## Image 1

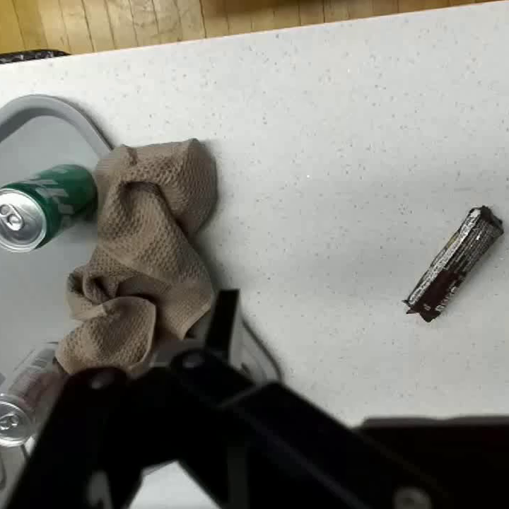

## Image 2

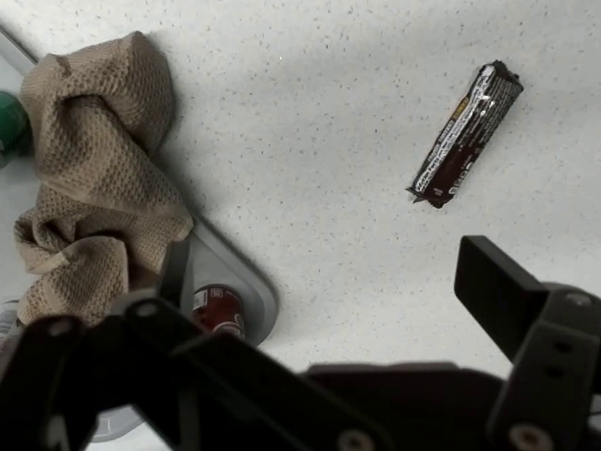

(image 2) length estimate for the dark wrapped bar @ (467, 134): 121 millimetres.
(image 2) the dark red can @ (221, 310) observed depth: 448 millimetres.
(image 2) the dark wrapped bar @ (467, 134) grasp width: 35 millimetres.
